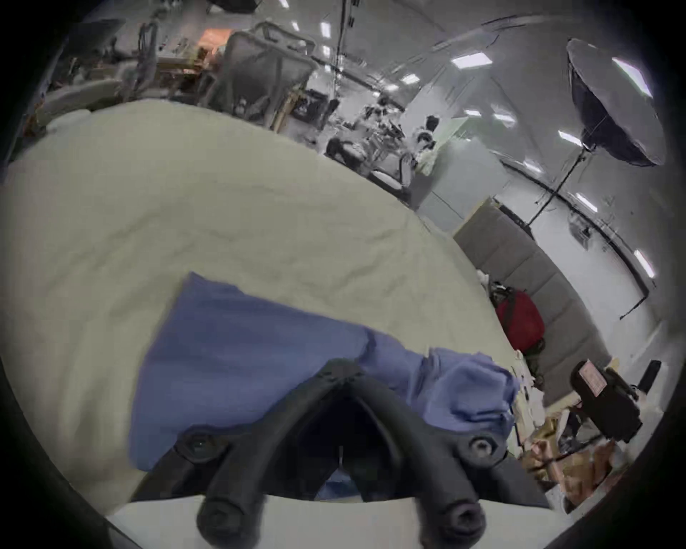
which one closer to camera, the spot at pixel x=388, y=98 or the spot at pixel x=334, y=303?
the spot at pixel x=334, y=303
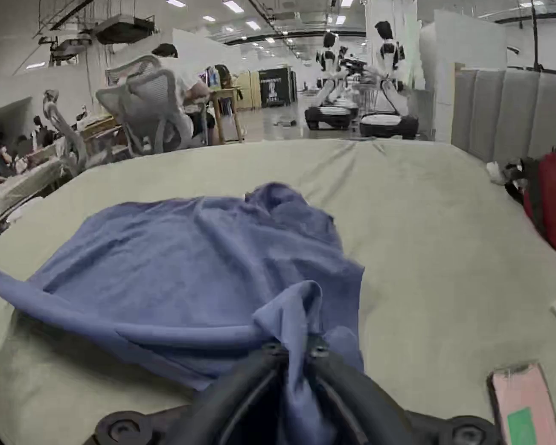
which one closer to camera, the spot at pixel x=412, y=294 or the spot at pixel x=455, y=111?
the spot at pixel x=412, y=294
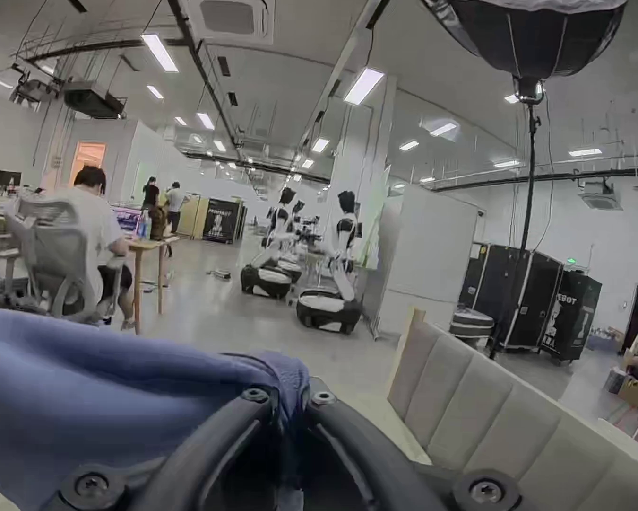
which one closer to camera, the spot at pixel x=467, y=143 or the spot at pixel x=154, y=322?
the spot at pixel x=154, y=322
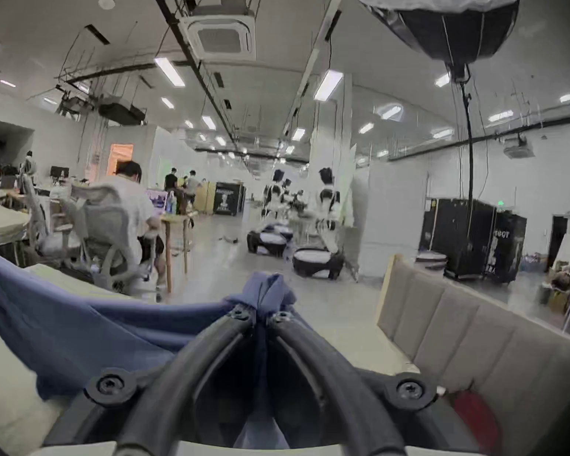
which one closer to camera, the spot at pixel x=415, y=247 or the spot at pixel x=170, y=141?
the spot at pixel x=415, y=247
